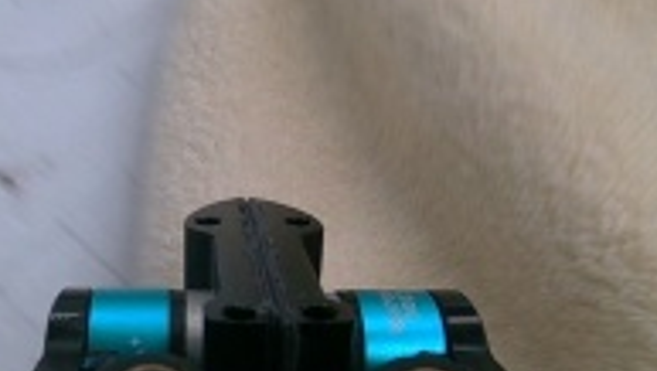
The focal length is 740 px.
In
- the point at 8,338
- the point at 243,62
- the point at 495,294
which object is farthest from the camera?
the point at 243,62

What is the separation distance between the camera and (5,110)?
15.4cm

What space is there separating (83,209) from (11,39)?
5.2 cm

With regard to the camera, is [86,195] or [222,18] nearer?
[86,195]

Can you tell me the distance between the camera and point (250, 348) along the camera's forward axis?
8.0 centimetres

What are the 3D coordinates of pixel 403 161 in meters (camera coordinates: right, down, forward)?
(0.015, -0.005, 0.169)

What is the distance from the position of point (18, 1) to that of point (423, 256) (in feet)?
0.373

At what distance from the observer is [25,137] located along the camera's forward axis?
15.1cm

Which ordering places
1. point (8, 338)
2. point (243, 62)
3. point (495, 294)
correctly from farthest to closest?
point (243, 62) → point (495, 294) → point (8, 338)

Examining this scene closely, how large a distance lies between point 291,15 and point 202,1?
0.022 metres

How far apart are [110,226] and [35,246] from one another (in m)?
0.016

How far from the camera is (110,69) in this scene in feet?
0.557

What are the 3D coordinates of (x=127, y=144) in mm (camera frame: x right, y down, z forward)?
(-44, -9, 158)

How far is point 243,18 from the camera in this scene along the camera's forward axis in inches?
7.29

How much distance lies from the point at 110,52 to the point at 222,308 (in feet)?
0.359

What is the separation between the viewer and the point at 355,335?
85 millimetres

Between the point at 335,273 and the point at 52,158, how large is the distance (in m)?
0.064

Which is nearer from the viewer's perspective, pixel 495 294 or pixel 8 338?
pixel 8 338

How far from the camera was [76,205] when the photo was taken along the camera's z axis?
0.476ft

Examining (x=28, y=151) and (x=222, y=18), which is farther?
(x=222, y=18)

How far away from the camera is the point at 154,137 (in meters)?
0.159

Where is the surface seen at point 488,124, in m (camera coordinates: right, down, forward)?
(0.031, -0.012, 0.157)

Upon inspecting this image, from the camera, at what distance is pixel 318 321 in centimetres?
8.1
